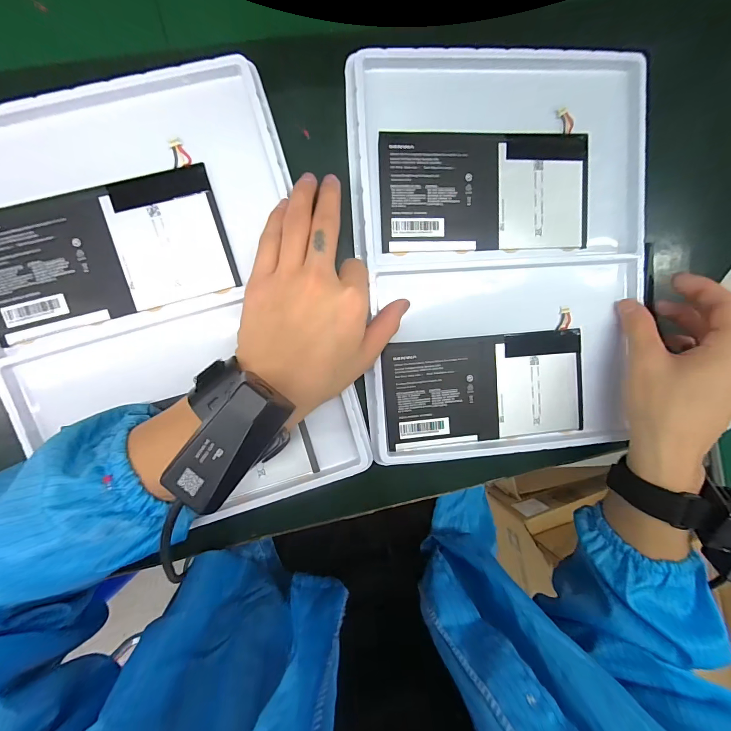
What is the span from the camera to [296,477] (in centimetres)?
28.2

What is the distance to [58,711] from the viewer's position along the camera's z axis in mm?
168

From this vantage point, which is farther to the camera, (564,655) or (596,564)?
(596,564)

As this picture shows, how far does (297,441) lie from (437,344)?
141 mm

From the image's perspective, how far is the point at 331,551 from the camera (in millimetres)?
351

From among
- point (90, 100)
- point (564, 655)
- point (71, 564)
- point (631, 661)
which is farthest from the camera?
point (631, 661)

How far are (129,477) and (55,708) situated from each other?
108 mm

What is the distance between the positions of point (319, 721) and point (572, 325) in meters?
0.328

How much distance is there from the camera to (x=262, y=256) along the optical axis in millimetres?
232

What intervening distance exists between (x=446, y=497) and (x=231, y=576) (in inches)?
9.34

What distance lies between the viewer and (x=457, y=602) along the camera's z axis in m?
0.260

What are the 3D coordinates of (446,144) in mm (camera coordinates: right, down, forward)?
(65, -178, 277)

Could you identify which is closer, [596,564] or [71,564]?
[71,564]

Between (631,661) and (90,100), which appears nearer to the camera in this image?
(90,100)

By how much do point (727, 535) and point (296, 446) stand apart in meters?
0.316

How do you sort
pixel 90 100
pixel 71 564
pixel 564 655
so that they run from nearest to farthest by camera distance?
pixel 71 564, pixel 564 655, pixel 90 100

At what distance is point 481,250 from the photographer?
0.287m

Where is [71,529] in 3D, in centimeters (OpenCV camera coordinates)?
(-15.6, 8.7, 18.3)

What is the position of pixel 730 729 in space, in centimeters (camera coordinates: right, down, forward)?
(24.5, 24.5, 23.1)

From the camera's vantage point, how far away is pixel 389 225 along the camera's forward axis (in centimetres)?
27.7

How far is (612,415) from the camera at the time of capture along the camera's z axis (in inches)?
11.95

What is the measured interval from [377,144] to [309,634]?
364mm

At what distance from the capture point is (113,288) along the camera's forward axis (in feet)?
0.832
